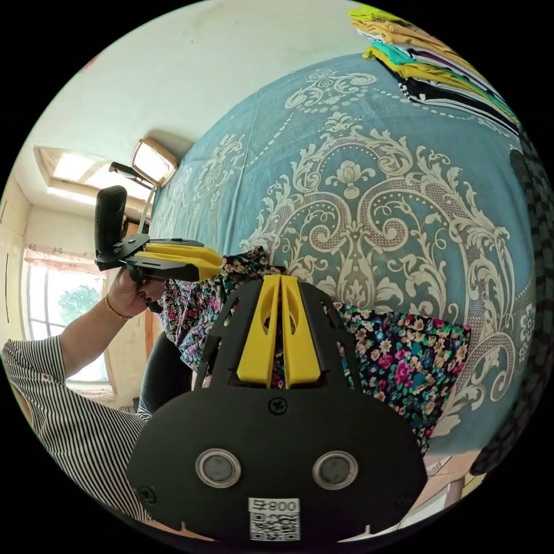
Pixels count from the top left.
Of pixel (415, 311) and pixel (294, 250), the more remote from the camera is pixel (294, 250).
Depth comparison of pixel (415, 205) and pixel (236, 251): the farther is pixel (236, 251).
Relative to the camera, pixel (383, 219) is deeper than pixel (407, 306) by 20 mm.
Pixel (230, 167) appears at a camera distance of 347 mm.
